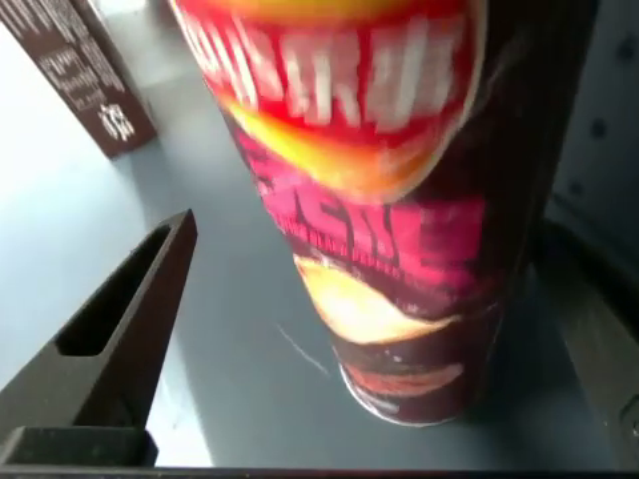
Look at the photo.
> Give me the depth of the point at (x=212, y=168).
Approximately 30.9 cm
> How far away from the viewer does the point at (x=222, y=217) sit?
Approximately 28.2 cm
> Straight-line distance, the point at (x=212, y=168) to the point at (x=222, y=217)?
Approximately 4.7 cm
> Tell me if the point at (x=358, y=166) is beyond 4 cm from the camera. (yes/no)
Yes
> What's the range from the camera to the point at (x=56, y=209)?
Approximately 32.1 cm
